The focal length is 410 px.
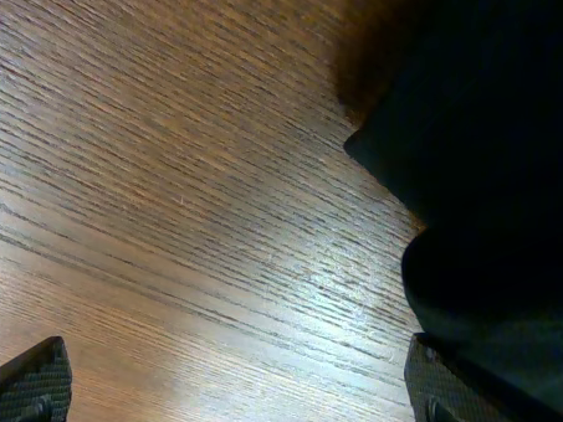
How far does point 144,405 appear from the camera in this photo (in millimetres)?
169

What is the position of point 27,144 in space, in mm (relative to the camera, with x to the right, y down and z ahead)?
(-65, -17, 97)

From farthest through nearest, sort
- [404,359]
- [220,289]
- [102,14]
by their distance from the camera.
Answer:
1. [404,359]
2. [220,289]
3. [102,14]

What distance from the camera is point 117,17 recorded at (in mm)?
81

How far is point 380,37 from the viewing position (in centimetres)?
8.5

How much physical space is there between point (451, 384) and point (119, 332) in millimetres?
109

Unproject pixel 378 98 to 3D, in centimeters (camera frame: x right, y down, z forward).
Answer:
(2.1, -2.5, 9.2)

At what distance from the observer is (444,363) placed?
0.08 m

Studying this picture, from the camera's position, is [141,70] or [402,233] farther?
[402,233]

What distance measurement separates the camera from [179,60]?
8.6cm

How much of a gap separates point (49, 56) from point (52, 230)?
0.170ft

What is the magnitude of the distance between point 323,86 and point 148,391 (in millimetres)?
141

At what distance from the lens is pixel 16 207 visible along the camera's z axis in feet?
0.35

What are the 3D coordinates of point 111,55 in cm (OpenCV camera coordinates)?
(-3.7, -3.4, 8.5)

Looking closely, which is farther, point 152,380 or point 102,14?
point 152,380

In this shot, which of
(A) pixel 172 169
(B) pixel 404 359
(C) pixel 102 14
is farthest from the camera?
(B) pixel 404 359

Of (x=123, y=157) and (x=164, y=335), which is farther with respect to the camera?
(x=164, y=335)

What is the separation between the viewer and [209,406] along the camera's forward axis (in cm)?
16.9

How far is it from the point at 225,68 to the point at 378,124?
0.04 metres

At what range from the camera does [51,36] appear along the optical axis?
0.269ft

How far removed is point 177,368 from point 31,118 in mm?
105

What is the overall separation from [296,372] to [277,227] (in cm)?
7.0

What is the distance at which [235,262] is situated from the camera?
12.1 cm
